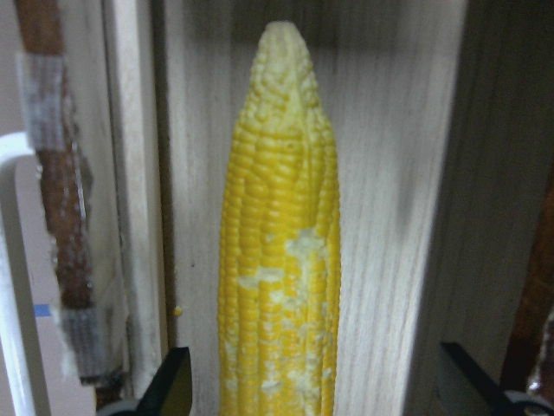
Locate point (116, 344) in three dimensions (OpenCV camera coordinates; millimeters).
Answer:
(-47, 39, 117)

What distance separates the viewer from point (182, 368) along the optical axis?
13.1cm

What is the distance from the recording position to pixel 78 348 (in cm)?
10.5

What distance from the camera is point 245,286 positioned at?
13.3 centimetres

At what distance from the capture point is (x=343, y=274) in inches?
7.68

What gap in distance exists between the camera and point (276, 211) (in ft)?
0.416

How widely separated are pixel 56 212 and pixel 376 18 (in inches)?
5.45

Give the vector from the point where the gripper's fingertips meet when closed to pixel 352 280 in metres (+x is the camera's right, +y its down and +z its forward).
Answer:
(0.024, -0.023, 0.037)

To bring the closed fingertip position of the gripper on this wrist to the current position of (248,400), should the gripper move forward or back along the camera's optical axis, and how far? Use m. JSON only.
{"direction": "back", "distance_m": 0.019}

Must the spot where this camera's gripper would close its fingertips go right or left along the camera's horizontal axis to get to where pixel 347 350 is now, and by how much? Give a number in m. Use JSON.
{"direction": "right", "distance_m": 0.023}

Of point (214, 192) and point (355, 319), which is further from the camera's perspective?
point (355, 319)

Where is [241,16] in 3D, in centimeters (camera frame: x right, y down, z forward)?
(-1.5, -7.3, 15.2)

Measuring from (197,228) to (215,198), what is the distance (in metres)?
0.015

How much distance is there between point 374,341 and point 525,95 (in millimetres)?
139

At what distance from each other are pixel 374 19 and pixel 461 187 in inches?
3.46

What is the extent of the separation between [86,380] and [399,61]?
16.2cm

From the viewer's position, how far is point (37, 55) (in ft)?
0.270

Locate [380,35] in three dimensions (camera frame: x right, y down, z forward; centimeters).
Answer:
(4.2, -7.1, 16.5)

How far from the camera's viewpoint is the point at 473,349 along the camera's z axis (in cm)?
22.5

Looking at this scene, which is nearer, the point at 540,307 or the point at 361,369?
the point at 540,307

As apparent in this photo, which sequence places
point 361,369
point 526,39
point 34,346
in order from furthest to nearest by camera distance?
point 361,369 > point 526,39 > point 34,346

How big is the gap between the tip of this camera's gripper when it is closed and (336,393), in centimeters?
7.2

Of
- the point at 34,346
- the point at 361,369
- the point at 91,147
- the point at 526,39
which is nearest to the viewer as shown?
the point at 91,147

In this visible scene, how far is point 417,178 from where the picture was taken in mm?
188

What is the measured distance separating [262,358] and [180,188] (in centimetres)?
7.5

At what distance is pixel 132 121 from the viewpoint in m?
0.120

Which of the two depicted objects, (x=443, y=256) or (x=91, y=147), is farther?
(x=443, y=256)
